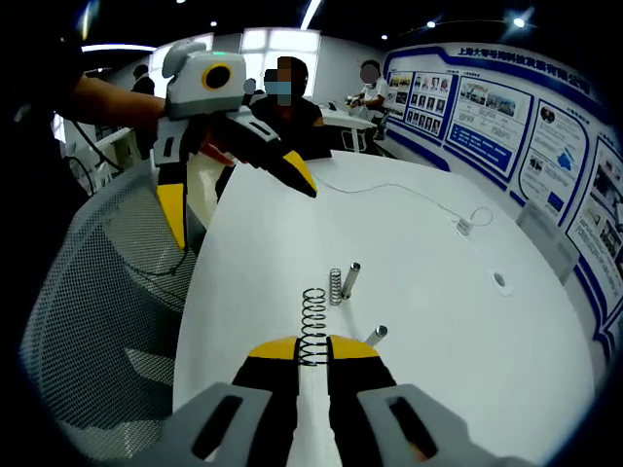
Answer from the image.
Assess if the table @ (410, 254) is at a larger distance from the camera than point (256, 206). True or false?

false

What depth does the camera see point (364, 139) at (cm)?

about 226.6cm

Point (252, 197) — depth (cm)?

about 42.6cm

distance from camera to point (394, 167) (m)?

about 0.737m

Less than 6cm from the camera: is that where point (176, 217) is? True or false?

false

